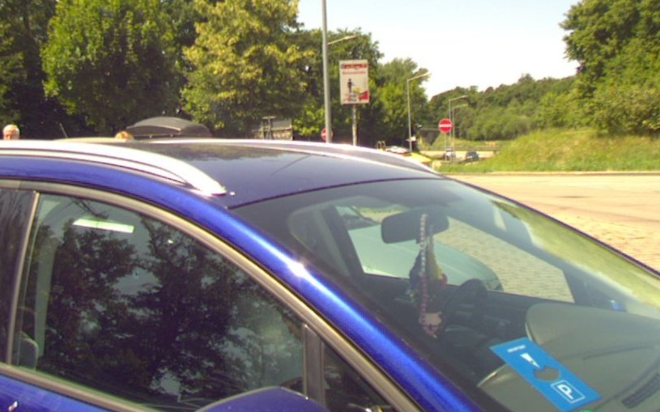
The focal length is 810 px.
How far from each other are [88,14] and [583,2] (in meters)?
30.8

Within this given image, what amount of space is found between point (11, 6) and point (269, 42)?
25651 millimetres

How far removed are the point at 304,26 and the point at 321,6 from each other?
10.1 feet

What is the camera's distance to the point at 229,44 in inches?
923

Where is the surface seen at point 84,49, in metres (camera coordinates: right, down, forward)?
(-10.62, -6.53, 33.46)

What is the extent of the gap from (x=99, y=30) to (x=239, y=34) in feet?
39.6

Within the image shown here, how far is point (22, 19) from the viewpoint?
42957 millimetres

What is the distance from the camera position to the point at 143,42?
33641mm

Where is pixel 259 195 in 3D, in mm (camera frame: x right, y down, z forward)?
(-225, -31, 2511)

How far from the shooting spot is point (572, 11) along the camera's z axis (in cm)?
5215

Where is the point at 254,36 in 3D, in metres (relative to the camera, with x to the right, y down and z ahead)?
(-2.28, -4.89, 23.76)

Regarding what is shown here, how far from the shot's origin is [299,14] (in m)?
23.8

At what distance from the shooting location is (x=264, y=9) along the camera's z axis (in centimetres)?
2380

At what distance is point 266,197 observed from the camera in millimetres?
2489

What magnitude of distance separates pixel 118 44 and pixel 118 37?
13.1 inches

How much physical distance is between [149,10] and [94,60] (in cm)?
379

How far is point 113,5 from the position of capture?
111ft

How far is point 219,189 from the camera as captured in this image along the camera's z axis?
257cm
